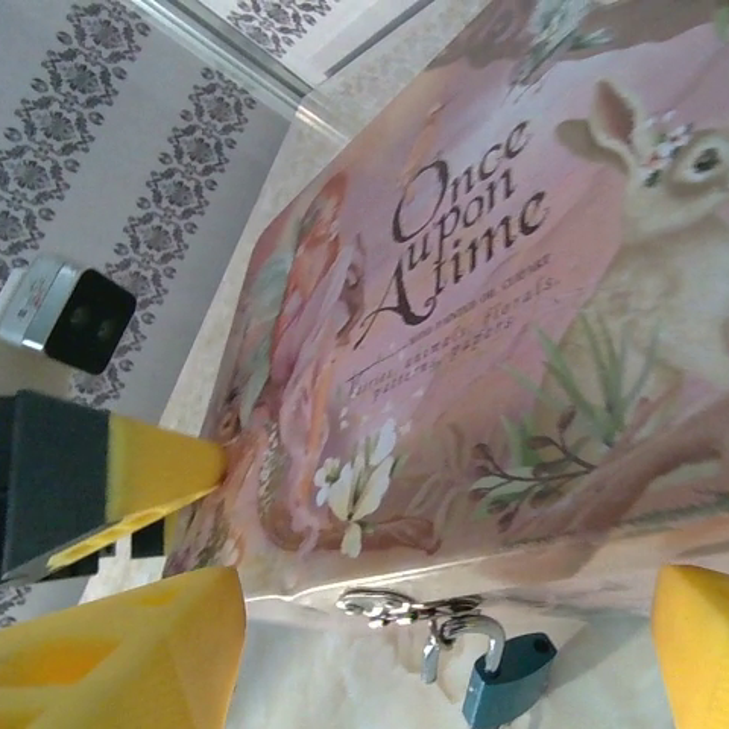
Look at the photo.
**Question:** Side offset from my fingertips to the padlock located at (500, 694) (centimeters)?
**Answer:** About 1.4 cm right.

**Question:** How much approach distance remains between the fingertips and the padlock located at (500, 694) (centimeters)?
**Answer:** Approximately 3.7 cm.

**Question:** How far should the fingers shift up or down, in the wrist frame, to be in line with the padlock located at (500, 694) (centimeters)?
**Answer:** Offset is 7.6 cm down.

